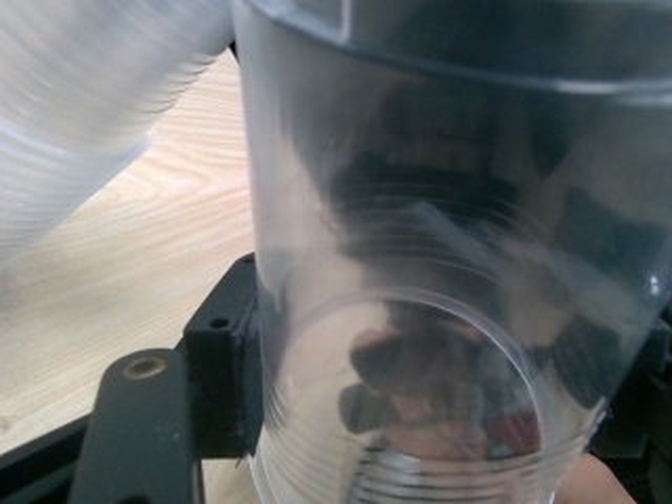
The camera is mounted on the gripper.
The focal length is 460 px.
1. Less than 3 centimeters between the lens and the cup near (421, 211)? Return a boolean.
false
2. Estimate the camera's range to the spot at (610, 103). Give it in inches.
1.8
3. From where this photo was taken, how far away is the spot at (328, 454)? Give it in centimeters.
7.6
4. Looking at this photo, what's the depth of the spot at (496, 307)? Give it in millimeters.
61
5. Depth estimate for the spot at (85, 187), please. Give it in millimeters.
143
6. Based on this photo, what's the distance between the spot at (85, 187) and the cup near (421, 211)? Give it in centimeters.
12.4
